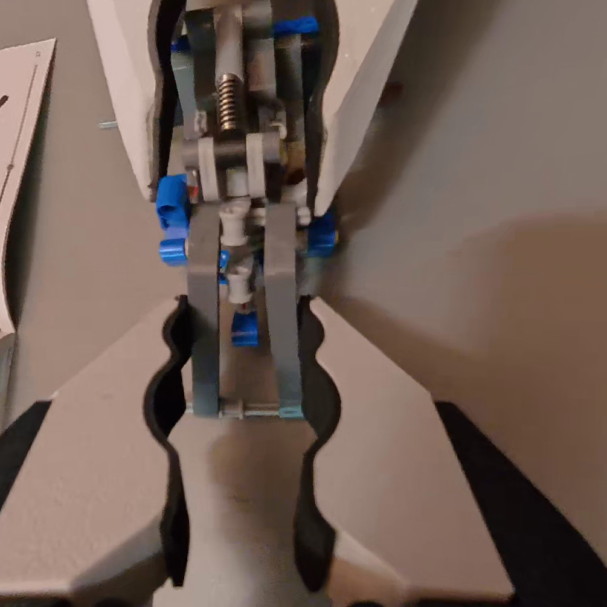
Q1. I'd like to know which is nearer the camera: the spot at pixel (86, 569) or the spot at pixel (243, 72). Return JSON.
A1. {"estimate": "spot at pixel (86, 569)"}

Q2. I'd like to know which is nearer the camera: the spot at pixel (20, 578) or the spot at pixel (371, 359). Return JSON.
A2. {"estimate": "spot at pixel (20, 578)"}

Q3. I'd like to know which is nearer the camera: the spot at pixel (0, 431) or the spot at pixel (161, 163). Return JSON.
A3. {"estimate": "spot at pixel (161, 163)"}

Q4. What's the z-distance of the spot at pixel (461, 143) from the camera (meters)? Return JSON.
A4. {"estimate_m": 0.175}

